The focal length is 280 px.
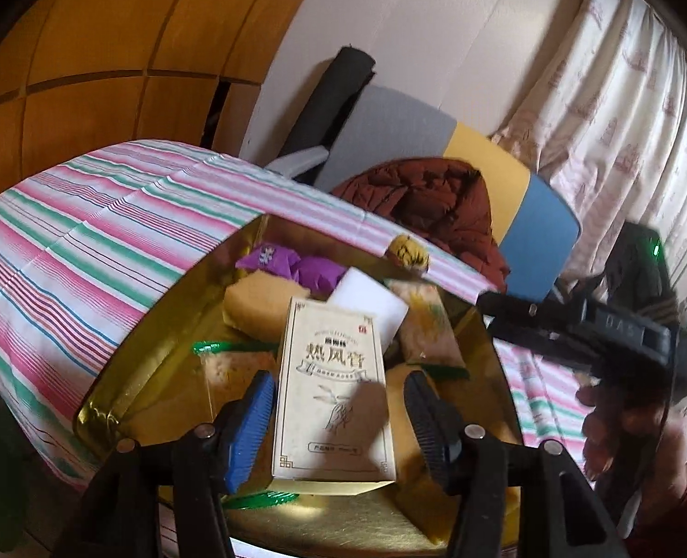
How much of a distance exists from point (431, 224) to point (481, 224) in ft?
0.579

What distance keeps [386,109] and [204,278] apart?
3.250 ft

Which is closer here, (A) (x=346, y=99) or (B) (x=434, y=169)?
(B) (x=434, y=169)

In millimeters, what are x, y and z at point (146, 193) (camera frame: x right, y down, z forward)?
(-273, -126, 315)

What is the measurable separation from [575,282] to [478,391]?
5.110 feet

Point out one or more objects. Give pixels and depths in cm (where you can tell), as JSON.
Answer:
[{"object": "cream box", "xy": [332, 393], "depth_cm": 11.3}, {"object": "green-edged cracker packet", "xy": [235, 370], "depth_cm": 16.1}, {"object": "gold tin", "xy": [95, 414]}]

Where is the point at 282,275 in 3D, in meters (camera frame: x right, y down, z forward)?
(-0.056, -0.004, 0.256)

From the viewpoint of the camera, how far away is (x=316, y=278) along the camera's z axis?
10.43 inches

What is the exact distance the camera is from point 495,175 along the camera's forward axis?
0.928 meters

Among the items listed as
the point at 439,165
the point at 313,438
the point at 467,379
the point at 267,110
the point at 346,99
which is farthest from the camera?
the point at 267,110

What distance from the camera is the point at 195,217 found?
318 mm

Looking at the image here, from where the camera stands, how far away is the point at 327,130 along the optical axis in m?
1.023

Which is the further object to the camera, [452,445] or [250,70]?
[250,70]

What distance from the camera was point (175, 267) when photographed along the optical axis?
0.791 ft

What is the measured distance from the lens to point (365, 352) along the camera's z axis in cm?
13.5

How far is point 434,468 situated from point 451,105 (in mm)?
1352

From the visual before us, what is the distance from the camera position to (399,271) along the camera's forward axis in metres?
0.309

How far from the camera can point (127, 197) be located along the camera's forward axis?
291mm
